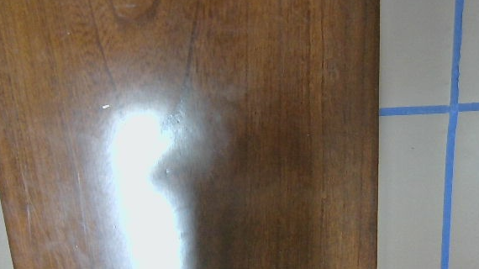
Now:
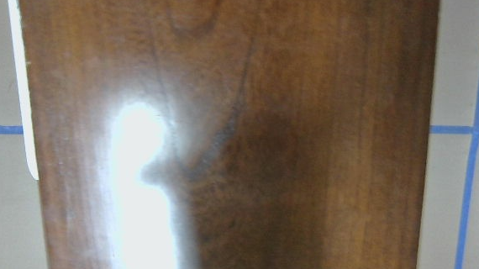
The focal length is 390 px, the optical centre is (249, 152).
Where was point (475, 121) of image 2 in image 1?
[451, 100]
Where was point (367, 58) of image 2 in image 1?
[310, 35]
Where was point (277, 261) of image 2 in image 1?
[238, 243]
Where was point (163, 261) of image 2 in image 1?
[125, 249]
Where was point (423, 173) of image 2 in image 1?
[376, 148]
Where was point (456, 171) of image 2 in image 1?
[436, 152]
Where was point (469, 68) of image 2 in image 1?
[441, 47]
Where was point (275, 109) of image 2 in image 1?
[222, 92]
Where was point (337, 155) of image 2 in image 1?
[288, 134]
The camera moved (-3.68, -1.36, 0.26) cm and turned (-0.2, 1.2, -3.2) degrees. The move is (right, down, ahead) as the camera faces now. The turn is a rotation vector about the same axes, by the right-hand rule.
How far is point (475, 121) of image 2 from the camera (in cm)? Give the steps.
Match in image 1: (451, 100)
Lens distortion: small
Without the rotation = (451, 100) rotated by (0.2, -1.2, 3.2) degrees = (443, 110)
Parallax in x = 443 − 475 = -32 px
Pixels from centre = 443 − 249 = 194 px
Depth = (focal length × move right − pixels from centre × move ahead) / parallax = (390 × (-3.68) − 194 × 0.26) / (-32) = (-1435.2 − 50.44) / (-32) = -1485.64 / (-32) = 46.4 cm
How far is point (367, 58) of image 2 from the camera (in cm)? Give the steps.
Match in image 1: (310, 35)
Lens distortion: small
Without the rotation = (310, 35) rotated by (0.2, -1.2, 3.2) degrees = (308, 37)
Parallax in x = 308 − 367 = -59 px
Pixels from centre = 308 − 249 = 59 px
Depth = (focal length × move right − pixels from centre × move ahead) / parallax = (390 × (-3.68) − 59 × 0.26) / (-59) = (-1435.2 − 15.34) / (-59) = -1450.54 / (-59) = 24.6 cm
